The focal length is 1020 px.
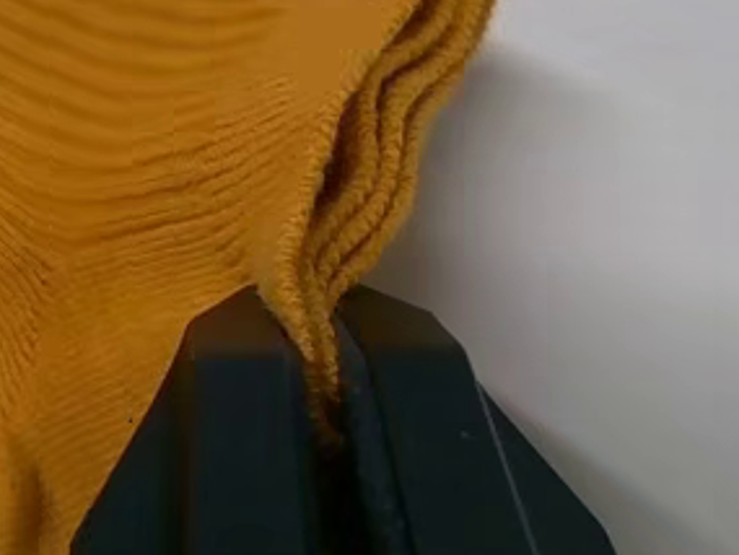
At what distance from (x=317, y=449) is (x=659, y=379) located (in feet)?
0.188

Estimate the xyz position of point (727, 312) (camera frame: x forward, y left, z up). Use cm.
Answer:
(12.3, -4.0, -0.4)

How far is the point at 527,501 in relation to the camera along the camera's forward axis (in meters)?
0.069

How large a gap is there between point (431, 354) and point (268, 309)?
0.015m

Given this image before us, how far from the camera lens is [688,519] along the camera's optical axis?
11.7 cm

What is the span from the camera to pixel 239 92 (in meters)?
0.105

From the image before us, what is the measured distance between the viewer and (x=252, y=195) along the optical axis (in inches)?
3.83

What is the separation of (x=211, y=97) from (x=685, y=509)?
6.8 centimetres

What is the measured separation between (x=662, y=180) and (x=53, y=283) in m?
0.073

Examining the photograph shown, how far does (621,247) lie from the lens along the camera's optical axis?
0.403ft

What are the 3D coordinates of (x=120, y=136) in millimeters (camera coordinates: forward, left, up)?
(112, 28, 16)

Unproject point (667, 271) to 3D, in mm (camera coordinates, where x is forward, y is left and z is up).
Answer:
(123, -34, 1)

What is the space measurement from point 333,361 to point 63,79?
0.061 meters

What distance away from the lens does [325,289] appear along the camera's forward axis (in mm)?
87

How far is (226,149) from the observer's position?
10.2 cm

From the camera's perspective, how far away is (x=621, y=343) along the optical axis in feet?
0.395

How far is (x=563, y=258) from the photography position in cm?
12.1
